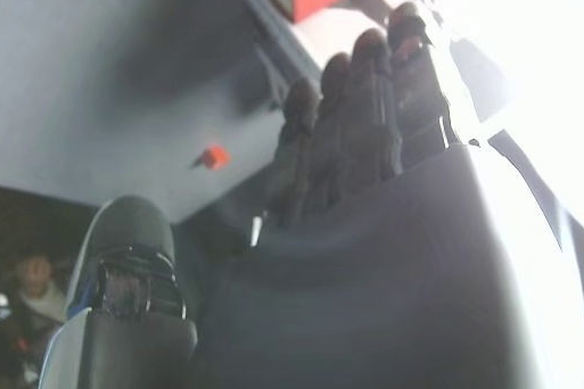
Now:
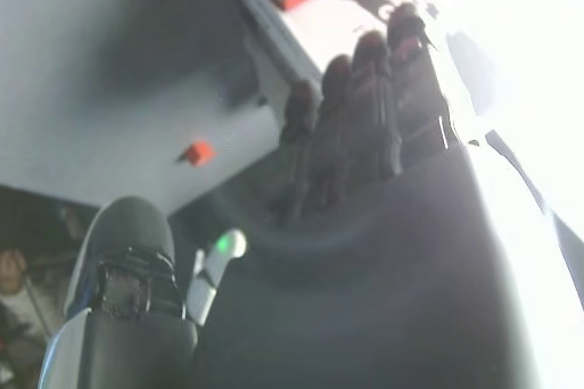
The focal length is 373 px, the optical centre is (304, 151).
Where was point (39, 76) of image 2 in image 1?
[63, 90]
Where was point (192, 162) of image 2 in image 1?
[208, 166]
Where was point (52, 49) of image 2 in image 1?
[75, 64]
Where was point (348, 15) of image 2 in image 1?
[356, 25]
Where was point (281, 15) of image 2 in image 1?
[291, 27]
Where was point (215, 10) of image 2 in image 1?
[228, 21]
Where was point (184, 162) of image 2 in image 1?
[200, 166]
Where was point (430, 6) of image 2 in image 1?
[435, 14]
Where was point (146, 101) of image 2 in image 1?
[163, 110]
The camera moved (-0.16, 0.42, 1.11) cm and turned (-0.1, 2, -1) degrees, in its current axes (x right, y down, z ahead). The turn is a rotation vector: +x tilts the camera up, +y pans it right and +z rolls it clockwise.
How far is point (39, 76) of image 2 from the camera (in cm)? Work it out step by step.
Same point in image 1: (63, 90)
Lens distortion: small
Corrected for the turn = (63, 90) rotated by (0.1, -2, 1) degrees = (45, 83)
Shift in y = 83 − 76 = 7 px, too small to triangulate
Estimated depth ≈ 32.6 cm
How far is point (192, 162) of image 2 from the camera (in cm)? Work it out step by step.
Same point in image 1: (208, 166)
Lens distortion: small
Corrected for the turn = (208, 166) rotated by (0.1, -2, 1) degrees = (194, 164)
Shift in x = 194 − 192 = 2 px, too small to triangulate
Estimated depth ≈ 65.7 cm
